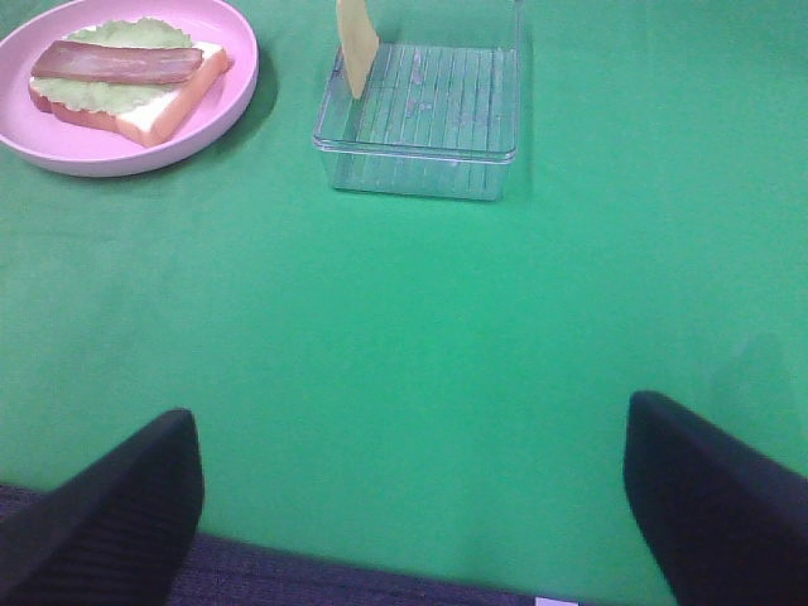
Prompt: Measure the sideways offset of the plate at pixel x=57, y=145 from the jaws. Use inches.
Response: left by 9.7 inches

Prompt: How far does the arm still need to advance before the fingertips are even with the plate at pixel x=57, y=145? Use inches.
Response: 14.8 inches

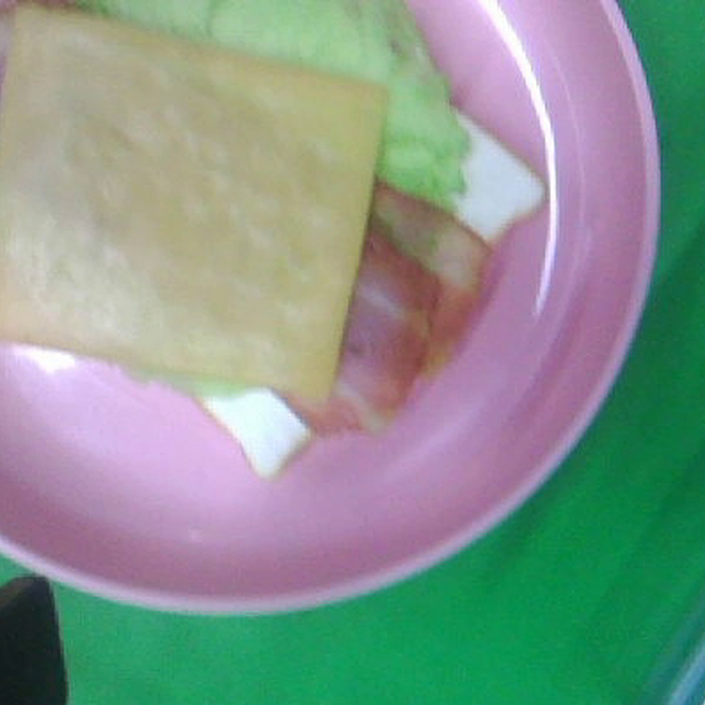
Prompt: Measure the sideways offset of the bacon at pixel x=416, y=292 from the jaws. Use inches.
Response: right by 0.4 inches

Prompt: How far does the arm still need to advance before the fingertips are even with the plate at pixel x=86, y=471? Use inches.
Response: 4.7 inches

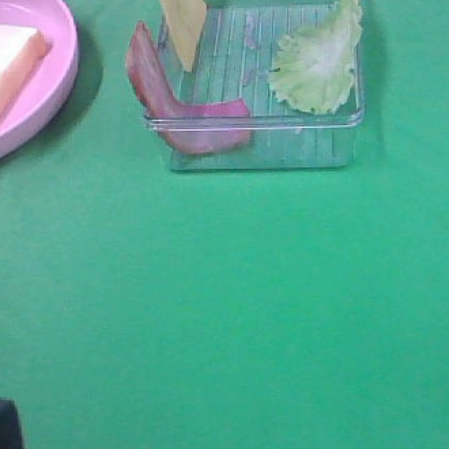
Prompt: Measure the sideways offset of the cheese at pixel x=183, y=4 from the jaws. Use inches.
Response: left by 2.1 inches

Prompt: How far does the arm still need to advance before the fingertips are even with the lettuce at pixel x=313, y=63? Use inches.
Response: 16.0 inches

